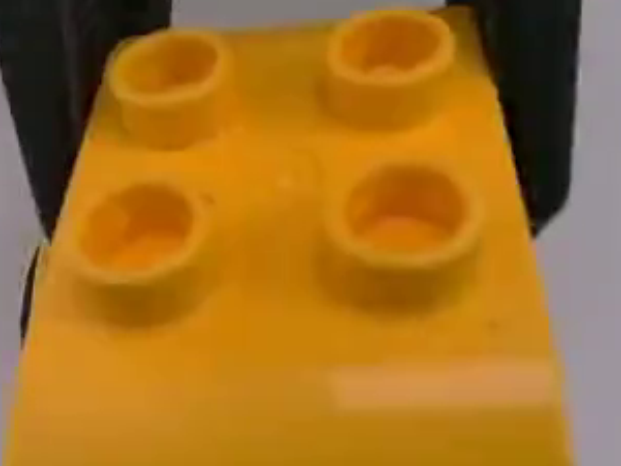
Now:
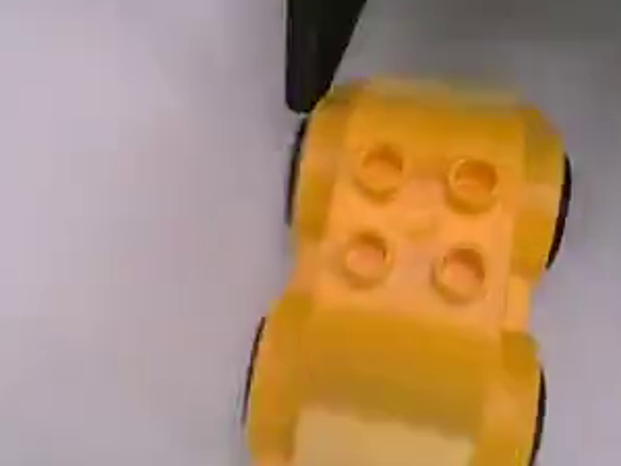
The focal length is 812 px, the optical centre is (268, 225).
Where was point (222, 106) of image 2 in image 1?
out of view
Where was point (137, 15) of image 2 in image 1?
out of view
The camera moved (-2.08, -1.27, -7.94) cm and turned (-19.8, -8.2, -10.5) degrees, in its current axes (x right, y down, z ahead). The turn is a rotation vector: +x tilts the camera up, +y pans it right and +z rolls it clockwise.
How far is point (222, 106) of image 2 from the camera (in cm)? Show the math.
Same point in image 1: out of view, so can't triangulate
Estimated depth ~ 21.4 cm
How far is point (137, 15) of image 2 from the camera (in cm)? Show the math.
Same point in image 1: out of view, so can't triangulate
Estimated depth ~ 22.6 cm
